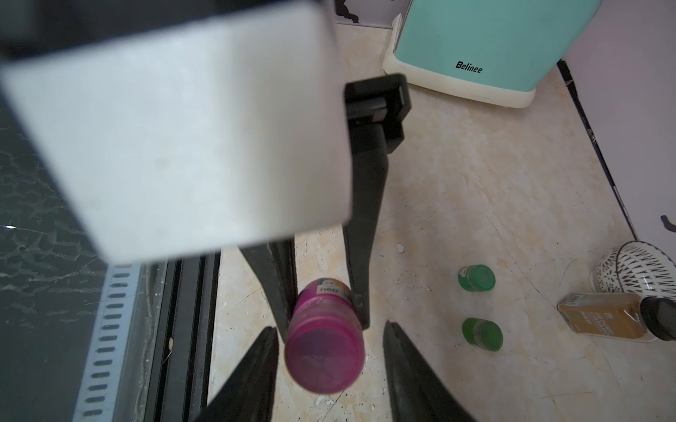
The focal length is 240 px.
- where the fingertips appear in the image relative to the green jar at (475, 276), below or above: below
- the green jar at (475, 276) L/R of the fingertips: right
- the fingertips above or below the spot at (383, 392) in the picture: above
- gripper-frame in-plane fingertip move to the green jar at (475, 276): 7.8 in right / 5.5 in down
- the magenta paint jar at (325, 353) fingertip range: 0.3 in
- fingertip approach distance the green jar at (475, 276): 7.4 in
